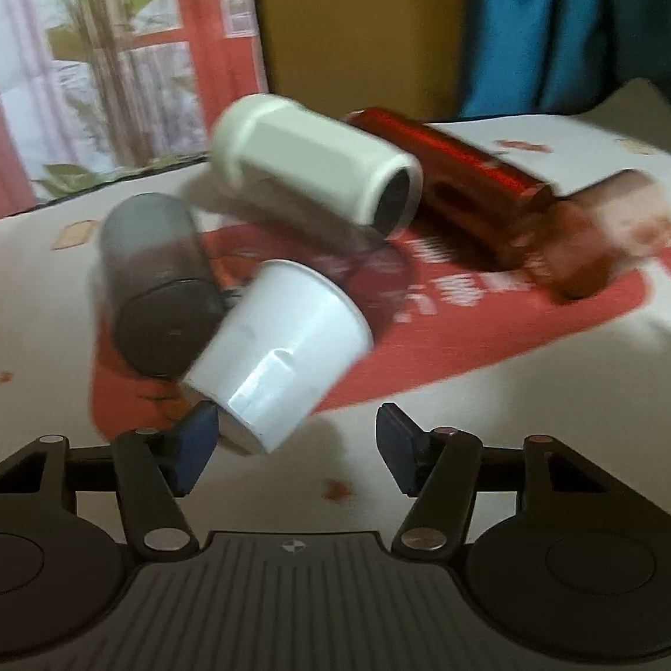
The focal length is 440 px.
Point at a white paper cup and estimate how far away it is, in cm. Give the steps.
Pixel: (294, 334)
Opposite edges: (229, 312), (321, 399)
Size in pixels = √((321 - 229)² + (399 - 312)²) = 127 px
Real size ≈ 5.1 cm
Depth = focal length · real size / size in pixels = 440 · 5.1 / 127 = 17.7 cm
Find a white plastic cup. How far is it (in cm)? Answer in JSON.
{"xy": [265, 136], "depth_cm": 27.8}
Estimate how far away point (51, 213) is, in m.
0.400
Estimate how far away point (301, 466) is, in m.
0.181
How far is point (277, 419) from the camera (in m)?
0.165
